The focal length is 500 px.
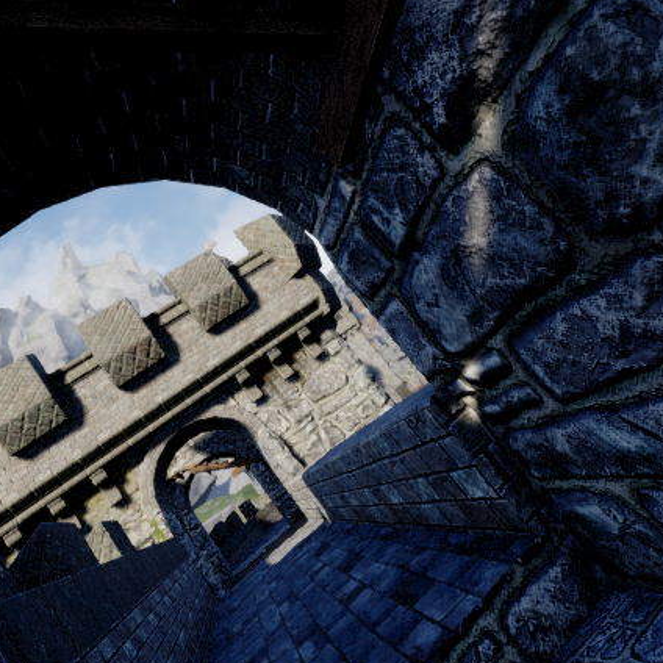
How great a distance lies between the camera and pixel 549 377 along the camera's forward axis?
2.43 meters

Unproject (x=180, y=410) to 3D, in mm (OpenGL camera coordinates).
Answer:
(-3707, -1903, -12252)

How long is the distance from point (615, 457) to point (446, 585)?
163cm

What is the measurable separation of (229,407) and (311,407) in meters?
2.15

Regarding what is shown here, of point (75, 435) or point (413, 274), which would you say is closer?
point (413, 274)

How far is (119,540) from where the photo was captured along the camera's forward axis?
9521 millimetres

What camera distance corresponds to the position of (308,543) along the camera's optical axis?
937cm

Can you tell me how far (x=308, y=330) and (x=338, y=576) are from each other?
27.4 ft

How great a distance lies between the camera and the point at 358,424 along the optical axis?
525 inches

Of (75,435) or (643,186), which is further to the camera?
(75,435)

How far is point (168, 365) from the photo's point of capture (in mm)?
12482

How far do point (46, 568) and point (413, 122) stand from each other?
22.4 ft

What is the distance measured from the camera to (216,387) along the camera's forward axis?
12.6 m

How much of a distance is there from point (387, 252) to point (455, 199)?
0.76 meters

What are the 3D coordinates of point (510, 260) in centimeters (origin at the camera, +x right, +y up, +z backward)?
(77, 31, -218)

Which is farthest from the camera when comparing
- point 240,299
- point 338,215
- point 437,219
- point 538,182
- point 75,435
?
point 240,299

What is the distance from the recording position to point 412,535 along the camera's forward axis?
505 centimetres

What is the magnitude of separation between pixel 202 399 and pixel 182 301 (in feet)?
8.73

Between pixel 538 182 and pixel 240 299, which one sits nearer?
pixel 538 182

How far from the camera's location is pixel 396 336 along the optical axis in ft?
11.4

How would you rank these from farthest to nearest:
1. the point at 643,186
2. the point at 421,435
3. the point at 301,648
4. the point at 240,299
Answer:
the point at 240,299 → the point at 301,648 → the point at 421,435 → the point at 643,186

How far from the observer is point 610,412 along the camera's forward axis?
224 centimetres

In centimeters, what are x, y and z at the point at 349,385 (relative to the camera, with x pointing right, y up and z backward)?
(47, -143, -1365)
